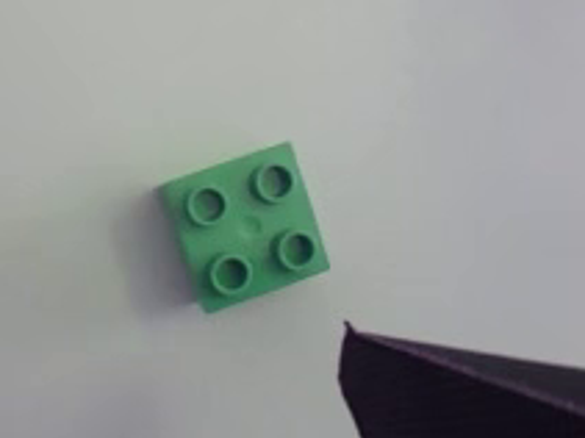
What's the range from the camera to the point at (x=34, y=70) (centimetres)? 14.5
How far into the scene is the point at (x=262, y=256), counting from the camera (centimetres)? 14.2
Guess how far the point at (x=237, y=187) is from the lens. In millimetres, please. 141
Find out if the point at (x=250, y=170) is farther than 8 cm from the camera Yes
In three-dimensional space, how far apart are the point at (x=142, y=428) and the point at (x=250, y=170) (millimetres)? 74
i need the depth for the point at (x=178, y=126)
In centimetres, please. 15.6
